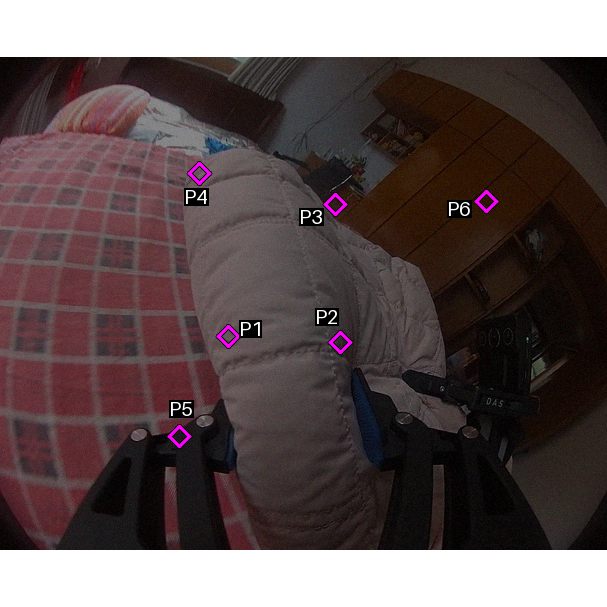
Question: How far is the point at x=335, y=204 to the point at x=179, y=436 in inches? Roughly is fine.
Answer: 95 inches

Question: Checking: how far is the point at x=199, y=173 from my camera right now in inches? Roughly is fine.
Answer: 5 inches

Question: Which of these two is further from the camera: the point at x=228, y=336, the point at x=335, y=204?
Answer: the point at x=335, y=204

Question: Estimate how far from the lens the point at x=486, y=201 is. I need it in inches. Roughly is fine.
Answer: 44 inches

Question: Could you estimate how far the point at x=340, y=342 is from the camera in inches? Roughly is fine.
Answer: 4 inches

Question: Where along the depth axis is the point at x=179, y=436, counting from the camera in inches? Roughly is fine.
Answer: 3 inches

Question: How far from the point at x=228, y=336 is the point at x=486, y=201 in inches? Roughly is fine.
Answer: 74 inches

